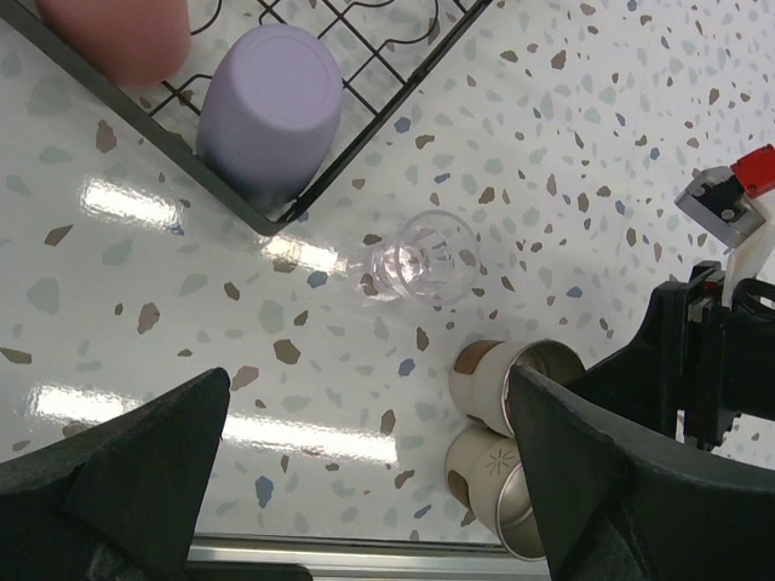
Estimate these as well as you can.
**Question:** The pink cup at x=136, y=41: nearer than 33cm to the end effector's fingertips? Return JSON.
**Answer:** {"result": true}

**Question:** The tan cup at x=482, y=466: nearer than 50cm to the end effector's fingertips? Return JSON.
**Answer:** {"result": true}

